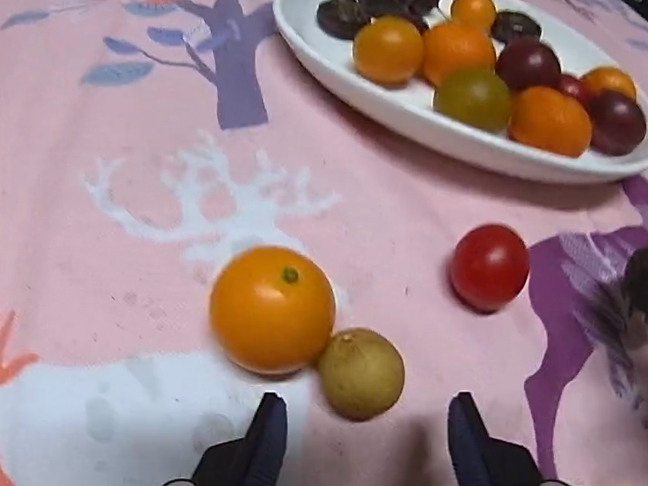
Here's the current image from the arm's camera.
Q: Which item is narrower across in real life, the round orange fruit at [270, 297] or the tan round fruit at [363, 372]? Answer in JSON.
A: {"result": "tan round fruit"}
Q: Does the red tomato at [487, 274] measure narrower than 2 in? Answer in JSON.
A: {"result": true}
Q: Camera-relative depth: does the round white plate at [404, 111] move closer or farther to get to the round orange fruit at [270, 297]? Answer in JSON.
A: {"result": "closer"}
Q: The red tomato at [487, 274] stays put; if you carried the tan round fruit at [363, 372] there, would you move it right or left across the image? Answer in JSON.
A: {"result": "right"}
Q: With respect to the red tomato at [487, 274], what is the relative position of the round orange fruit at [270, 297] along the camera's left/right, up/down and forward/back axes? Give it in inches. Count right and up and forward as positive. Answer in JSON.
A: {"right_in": -3, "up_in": 0, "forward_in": -2}
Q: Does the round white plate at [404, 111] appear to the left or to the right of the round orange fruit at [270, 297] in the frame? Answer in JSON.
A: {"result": "right"}
